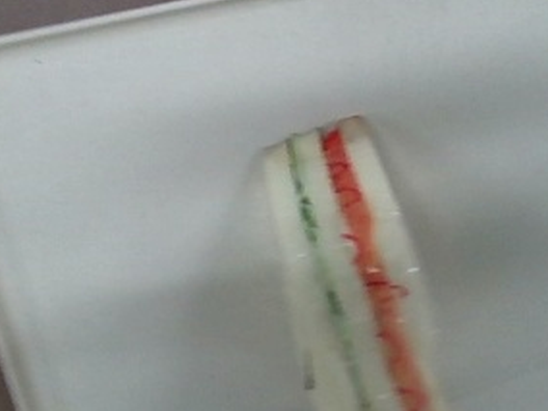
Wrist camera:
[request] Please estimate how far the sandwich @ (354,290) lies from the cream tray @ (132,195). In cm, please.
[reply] I'd say 11.9 centimetres.
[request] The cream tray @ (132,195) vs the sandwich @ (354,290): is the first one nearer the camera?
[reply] no
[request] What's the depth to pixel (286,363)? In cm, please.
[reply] Its depth is about 37.2 centimetres.
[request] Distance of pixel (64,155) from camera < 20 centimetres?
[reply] no
